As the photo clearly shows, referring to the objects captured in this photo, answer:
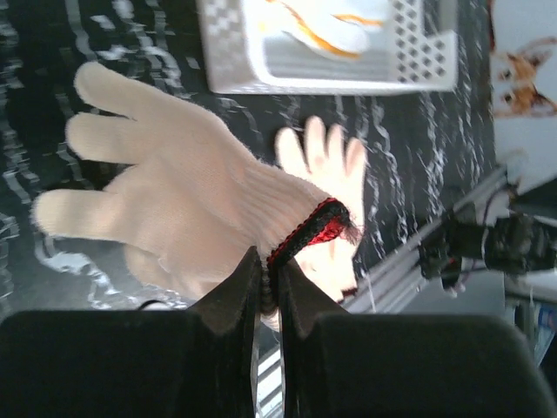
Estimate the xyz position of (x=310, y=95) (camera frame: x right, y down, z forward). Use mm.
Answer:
(41, -125, 366)

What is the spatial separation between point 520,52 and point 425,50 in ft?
1.435

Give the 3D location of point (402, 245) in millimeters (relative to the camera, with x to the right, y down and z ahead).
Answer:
(197, 50, 512)

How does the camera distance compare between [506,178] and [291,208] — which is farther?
[506,178]

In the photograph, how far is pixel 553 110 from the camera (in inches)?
26.40

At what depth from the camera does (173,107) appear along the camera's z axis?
17.7cm

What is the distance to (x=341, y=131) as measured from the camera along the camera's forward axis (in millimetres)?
396

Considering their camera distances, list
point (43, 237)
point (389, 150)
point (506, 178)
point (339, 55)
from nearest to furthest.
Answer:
point (43, 237), point (339, 55), point (389, 150), point (506, 178)

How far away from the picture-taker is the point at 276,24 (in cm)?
31.4

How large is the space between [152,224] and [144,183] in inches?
0.92

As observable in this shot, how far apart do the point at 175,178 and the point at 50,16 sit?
0.478ft

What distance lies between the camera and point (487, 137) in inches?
26.86

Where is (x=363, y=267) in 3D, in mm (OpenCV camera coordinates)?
(122, 74, 453)

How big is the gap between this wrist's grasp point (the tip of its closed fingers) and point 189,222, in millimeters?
56

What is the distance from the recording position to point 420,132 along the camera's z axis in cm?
51.7

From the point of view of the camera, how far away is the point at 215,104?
0.297 meters

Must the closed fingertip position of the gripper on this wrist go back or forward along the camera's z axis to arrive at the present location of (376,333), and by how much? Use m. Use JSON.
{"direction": "back", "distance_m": 0.116}

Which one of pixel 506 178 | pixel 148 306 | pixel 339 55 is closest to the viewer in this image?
pixel 148 306

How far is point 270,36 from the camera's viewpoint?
317 millimetres

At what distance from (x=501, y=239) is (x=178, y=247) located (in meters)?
0.508

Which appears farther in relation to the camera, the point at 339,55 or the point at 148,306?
the point at 339,55

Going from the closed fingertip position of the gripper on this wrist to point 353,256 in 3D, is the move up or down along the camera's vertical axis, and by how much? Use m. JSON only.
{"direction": "down", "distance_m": 0.038}

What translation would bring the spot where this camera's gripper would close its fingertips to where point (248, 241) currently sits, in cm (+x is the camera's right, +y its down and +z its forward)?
(-1.0, -0.6, 0.2)

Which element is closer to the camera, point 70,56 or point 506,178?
point 70,56

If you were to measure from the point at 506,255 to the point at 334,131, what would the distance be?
1.091 ft

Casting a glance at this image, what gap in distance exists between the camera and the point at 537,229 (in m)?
0.484

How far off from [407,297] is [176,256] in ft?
1.467
